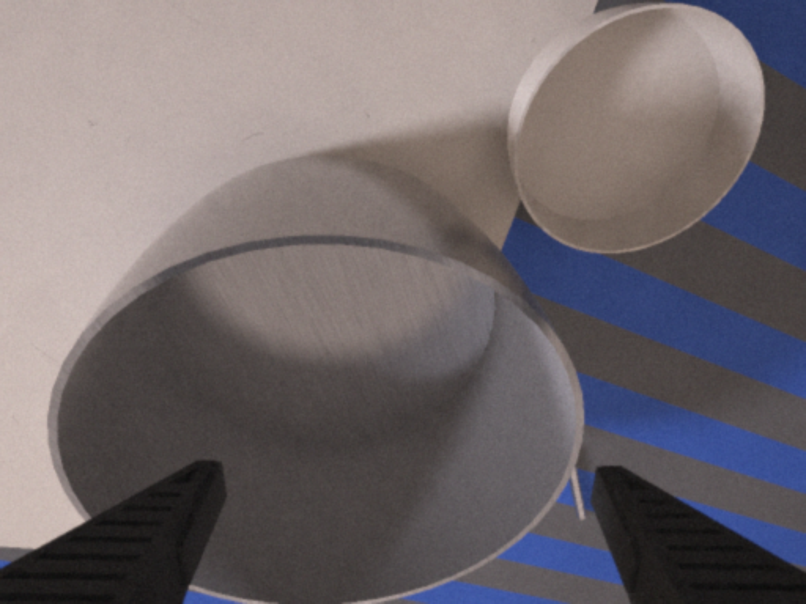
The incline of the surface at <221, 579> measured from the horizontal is 89°.
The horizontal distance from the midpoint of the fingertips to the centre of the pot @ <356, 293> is 3 centimeters.
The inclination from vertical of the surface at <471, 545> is 1°.
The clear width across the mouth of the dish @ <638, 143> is 7 centimeters.
